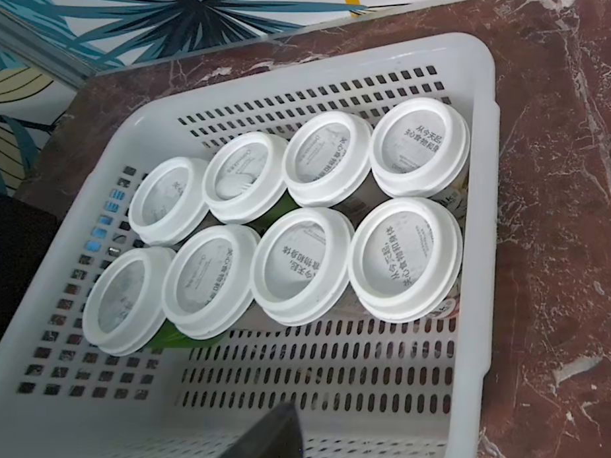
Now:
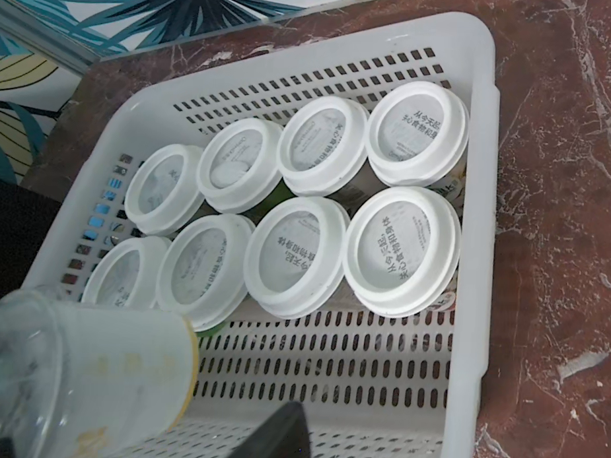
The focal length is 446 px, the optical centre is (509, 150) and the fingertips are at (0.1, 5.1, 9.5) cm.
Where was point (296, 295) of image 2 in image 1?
[301, 303]
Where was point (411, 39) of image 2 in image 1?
[413, 57]
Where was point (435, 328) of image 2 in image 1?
[435, 335]
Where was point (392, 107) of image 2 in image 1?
[394, 122]
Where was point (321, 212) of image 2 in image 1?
[326, 222]
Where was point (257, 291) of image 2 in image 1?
[263, 299]
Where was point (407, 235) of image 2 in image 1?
[410, 243]
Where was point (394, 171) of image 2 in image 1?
[397, 183]
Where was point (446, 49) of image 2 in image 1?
[447, 67]
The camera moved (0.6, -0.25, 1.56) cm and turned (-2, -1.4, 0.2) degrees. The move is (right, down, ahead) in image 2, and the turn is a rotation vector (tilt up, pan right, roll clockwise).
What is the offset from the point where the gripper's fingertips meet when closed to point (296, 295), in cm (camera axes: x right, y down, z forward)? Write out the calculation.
Match in image 1: (301, 303)
Lens distortion: small
With the camera's turn undone = (301, 303) rotated by (2, 1.4, -0.2) degrees = (317, 285)
Disparity in x = 317 - 296 = 21 px
Pixels from centre = 317 - 509 = -192 px
Depth = (focal length × move right - pixels from centre × move ahead) / disparity = (446 × 0.6 - (-192) × 1.56) / 21 = (267.6 - (-299.52)) / 21 = 567.12 / 21 = 27.0 cm
Right of the camera ≈ -12.9 cm
Down from the camera ≈ 8.2 cm
Offset = (right, down, depth) - fingertips = (-12.9, 8.2, 27.0) - (0.1, 5.1, 9.5) = (-13.0, 3.1, 17.5) cm
Between the fingers? no
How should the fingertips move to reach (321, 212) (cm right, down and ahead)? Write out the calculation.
Match in image 1: (326, 222)
Lens distortion: small
With the camera's turn undone = (326, 222) rotated by (2, 1.4, -0.2) degrees = (340, 206)
Disparity in x = 340 - 321 = 19 px
Pixels from centre = 340 - 509 = -169 px
Depth = (focal length × move right - pixels from centre × move ahead) / disparity = (446 × 0.6 - (-169) × 1.56) / 19 = (267.6 - (-263.64)) / 19 = 531.24 / 19 = 28.0 cm
Right of the camera ≈ -11.8 cm
Down from the camera ≈ 3.6 cm
Offset = (right, down, depth) - fingertips = (-11.8, 3.6, 28.0) - (0.1, 5.1, 9.5) = (-11.9, -1.5, 18.5) cm
Between the fingers? no
